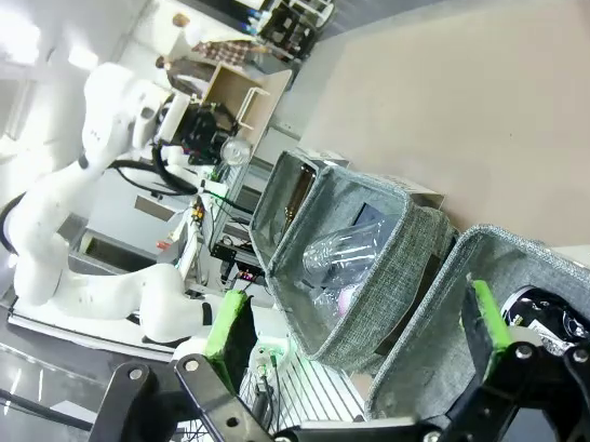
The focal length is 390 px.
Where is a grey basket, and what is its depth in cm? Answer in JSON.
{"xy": [424, 231], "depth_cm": 41.8}
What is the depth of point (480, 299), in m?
0.128
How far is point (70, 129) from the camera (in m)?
3.701
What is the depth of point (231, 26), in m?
4.971
